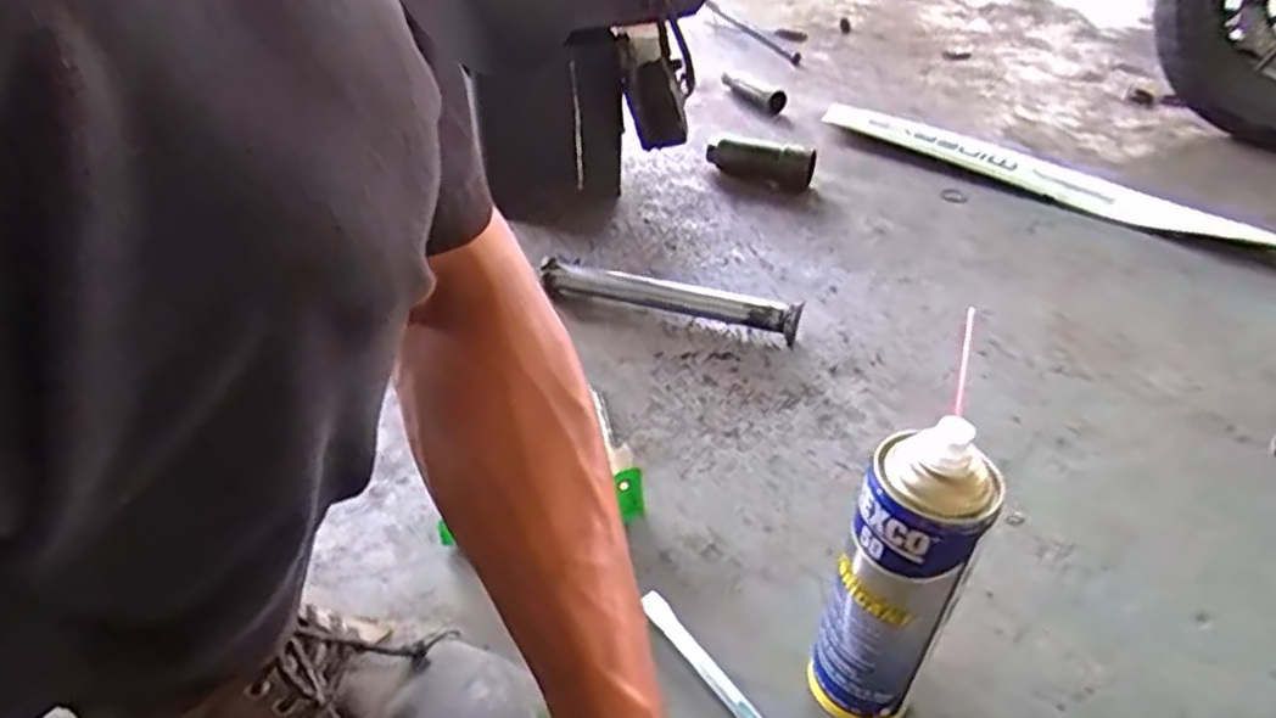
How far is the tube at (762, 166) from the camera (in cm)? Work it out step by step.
Opposite edges: (706, 147), (813, 173)
Real size ≈ 15.2 cm
Size in the image = √((813 − 706)² + (173 − 147)²) = 110 px
Focal length ≈ 790 px
Depth = focal length × real size / size in the image = 790 × 15.2 / 110 = 109.2 cm
